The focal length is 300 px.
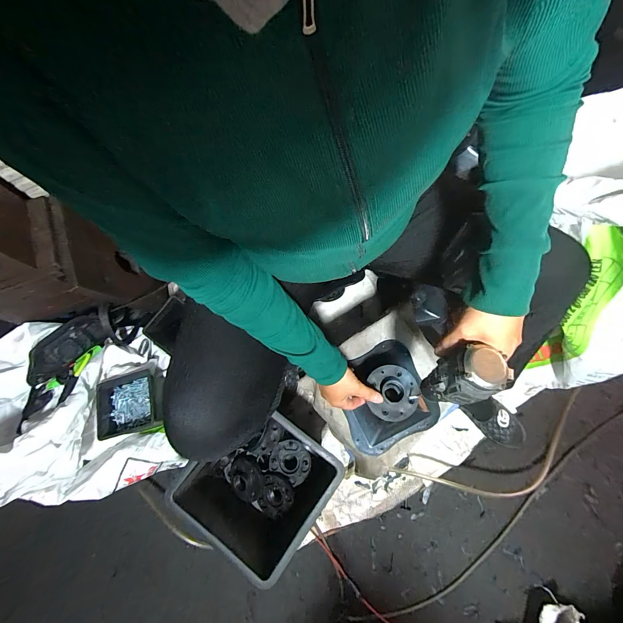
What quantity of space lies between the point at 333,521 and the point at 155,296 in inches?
30.04

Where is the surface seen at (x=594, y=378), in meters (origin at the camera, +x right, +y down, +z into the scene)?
(0.578, 0.137, 0.619)

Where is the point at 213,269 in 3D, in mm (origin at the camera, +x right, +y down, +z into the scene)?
(-113, -48, 352)

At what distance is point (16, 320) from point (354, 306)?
2.679ft

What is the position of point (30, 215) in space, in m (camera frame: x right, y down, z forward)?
(-0.615, -0.209, 0.665)

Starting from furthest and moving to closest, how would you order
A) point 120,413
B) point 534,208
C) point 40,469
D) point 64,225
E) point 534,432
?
1. point 534,432
2. point 120,413
3. point 64,225
4. point 40,469
5. point 534,208

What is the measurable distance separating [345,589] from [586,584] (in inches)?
22.09

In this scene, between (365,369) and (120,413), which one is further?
(120,413)

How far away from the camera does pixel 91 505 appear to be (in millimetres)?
888

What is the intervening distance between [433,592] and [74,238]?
1.17 metres

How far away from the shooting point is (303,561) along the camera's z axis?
77.3 cm

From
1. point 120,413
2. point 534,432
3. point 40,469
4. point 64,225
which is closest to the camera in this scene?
point 40,469

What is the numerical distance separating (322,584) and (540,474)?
24.48 inches

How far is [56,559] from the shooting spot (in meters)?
0.80

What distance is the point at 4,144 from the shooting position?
18.1 centimetres

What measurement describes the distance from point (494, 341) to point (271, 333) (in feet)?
0.90

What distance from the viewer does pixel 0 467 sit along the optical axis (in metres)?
0.56

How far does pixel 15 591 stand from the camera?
2.338 feet

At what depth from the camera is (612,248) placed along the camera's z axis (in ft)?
1.55

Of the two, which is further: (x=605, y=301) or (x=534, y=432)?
(x=534, y=432)

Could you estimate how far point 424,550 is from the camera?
2.512ft

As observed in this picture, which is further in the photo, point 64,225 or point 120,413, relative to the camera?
point 120,413

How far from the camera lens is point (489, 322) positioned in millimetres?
339
